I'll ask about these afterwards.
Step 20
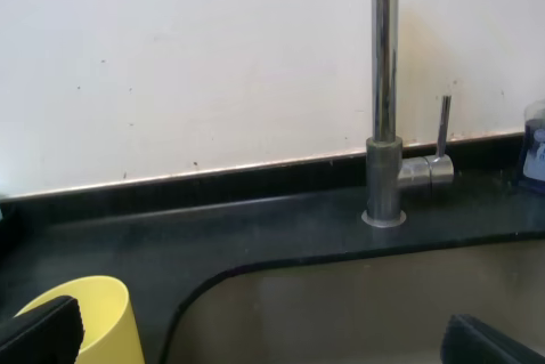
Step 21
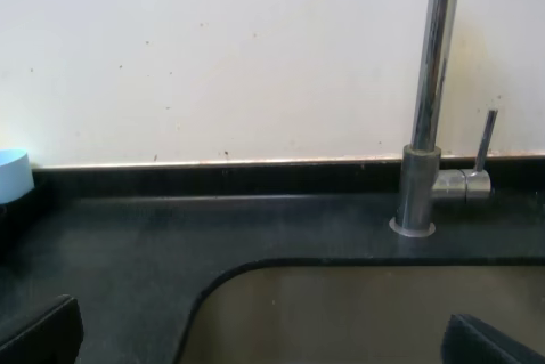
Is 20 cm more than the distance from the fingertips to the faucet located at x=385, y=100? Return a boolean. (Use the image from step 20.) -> false
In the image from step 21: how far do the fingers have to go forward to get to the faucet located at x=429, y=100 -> 29.4 cm
